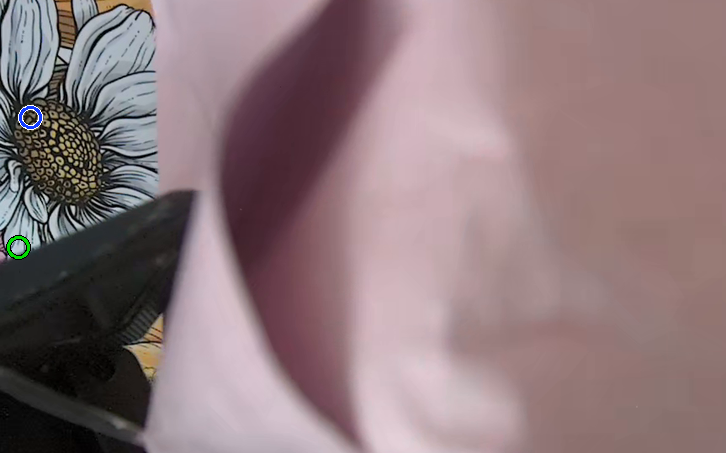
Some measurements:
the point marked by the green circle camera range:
0.685 meters
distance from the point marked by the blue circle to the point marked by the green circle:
0.133 meters
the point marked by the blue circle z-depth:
0.668 meters
